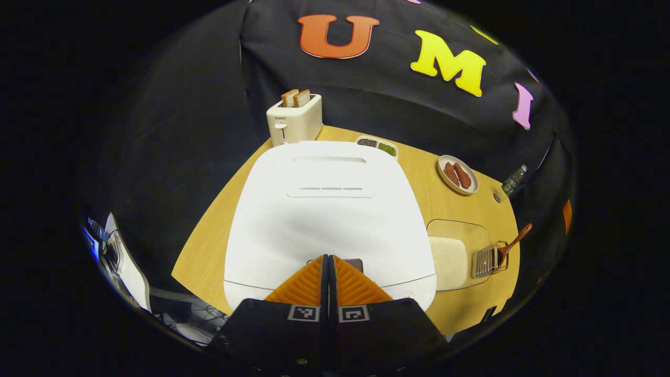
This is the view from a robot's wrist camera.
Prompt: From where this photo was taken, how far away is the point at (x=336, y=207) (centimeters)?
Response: Close to 18.9 centimeters.

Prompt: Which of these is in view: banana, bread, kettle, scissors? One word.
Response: Bread

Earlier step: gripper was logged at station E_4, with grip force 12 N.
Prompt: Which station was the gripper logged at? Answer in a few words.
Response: Station E_4

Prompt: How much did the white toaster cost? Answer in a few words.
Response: Can't tell from the photo

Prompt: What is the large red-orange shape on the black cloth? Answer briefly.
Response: A letter U

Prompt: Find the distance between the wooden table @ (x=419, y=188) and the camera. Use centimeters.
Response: About 42.7 centimeters from the camera.

